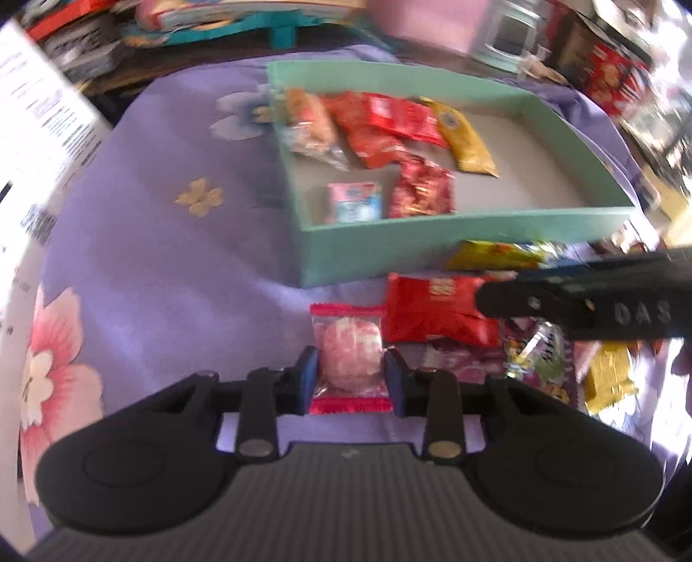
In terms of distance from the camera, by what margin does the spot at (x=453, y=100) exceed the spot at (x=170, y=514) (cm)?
Something like 32.9 centimetres.
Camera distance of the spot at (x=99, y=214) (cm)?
20.6 centimetres, roughly.
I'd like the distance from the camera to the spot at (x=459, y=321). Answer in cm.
About 17.8 centimetres.
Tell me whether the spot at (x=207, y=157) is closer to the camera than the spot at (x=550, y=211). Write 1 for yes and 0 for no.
0
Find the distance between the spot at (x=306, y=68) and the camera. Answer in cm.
About 28.9 centimetres from the camera.
